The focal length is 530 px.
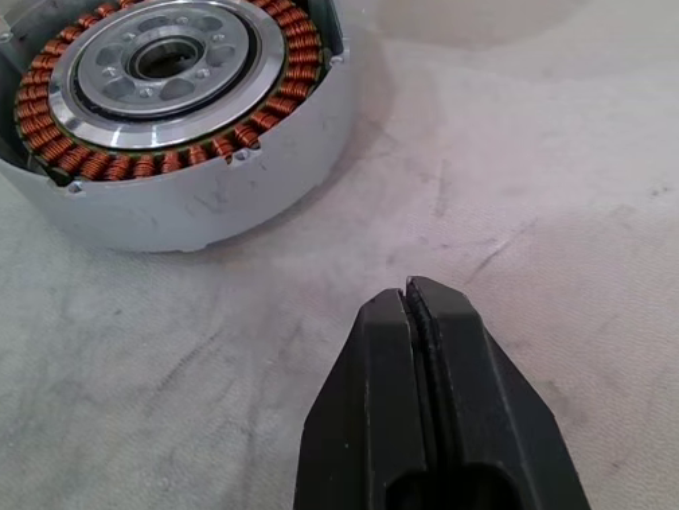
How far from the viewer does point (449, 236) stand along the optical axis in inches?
4.99

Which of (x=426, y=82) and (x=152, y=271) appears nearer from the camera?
(x=152, y=271)

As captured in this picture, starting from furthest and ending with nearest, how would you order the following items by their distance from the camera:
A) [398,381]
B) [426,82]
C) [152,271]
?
[426,82], [152,271], [398,381]

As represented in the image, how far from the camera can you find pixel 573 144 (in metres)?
0.136

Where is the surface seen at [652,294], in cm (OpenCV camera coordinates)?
(6.9, 0.9, 11.3)

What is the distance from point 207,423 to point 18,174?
65 millimetres

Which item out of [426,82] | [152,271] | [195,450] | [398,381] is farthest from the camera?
[426,82]

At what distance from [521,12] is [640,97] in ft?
0.159

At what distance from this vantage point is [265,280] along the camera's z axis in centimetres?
12.3

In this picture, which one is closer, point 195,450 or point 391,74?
point 195,450

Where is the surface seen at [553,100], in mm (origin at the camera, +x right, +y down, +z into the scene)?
(59, -43, 145)

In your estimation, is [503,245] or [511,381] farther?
[503,245]

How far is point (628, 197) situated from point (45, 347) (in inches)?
5.58

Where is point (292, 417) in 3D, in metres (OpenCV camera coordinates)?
(-0.009, 0.033, 0.105)

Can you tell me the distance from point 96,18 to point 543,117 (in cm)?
12.9

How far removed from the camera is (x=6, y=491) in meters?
0.105

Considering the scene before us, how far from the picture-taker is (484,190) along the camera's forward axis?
13.3 cm

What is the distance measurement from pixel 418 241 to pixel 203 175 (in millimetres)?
52

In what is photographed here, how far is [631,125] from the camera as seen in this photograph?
0.451 ft

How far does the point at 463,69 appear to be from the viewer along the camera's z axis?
0.157 meters

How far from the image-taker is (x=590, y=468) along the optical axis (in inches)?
3.71

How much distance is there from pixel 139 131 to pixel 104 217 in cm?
2.3

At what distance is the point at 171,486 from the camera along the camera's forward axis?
0.101m
